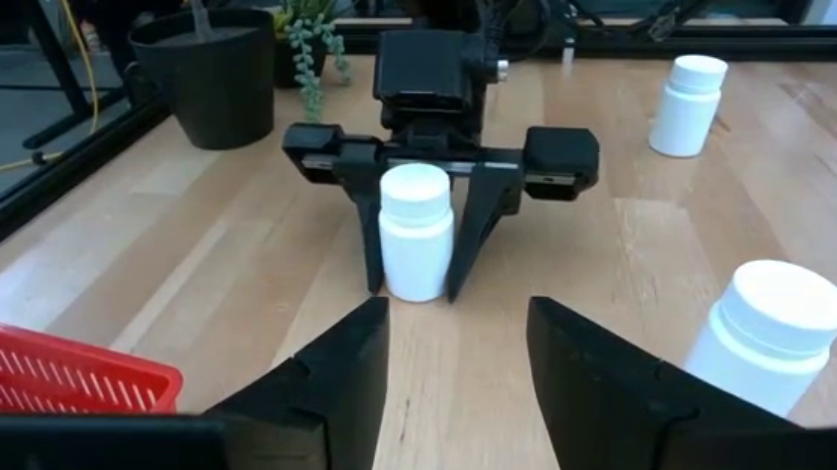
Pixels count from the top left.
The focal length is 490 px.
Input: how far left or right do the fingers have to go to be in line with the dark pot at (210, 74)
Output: 161 mm to the left, approximately.
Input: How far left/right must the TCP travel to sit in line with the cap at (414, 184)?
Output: I'd say 4 mm to the left.
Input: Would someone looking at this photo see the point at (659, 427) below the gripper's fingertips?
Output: Yes.
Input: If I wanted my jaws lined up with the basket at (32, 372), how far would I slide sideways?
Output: 162 mm to the left to line up with the basket at (32, 372).
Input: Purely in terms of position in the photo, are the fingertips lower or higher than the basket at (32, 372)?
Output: The fingertips are higher in the photo.
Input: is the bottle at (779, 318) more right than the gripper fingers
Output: Yes.
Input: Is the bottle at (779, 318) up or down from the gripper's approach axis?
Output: In the tool frame, pointing straight at the bottle at (779, 318) requires the gripper to move down.
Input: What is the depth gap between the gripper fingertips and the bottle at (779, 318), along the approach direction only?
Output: The bottle at (779, 318): 49 mm.
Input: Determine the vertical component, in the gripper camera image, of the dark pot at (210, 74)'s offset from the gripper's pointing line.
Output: Offset is 44 mm up.
